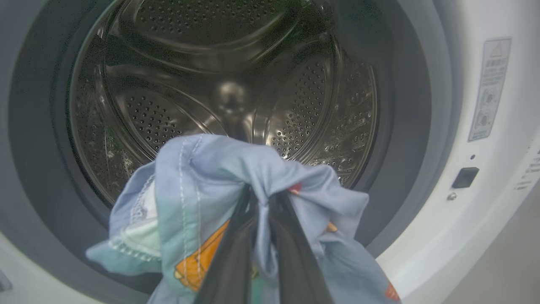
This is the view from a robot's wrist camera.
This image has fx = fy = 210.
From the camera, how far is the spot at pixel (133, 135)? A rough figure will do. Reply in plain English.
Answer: Roughly 0.46 m from the viewpoint.
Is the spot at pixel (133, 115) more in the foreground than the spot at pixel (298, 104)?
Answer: Yes.
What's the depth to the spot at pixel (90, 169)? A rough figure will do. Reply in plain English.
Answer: Roughly 0.20 m.
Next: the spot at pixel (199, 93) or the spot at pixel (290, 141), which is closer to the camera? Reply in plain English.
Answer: The spot at pixel (199, 93) is in front.
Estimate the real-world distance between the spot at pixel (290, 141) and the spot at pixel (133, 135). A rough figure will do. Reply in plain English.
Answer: I get 0.37 m.
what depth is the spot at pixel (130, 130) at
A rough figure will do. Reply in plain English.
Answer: 0.45 m from the camera.
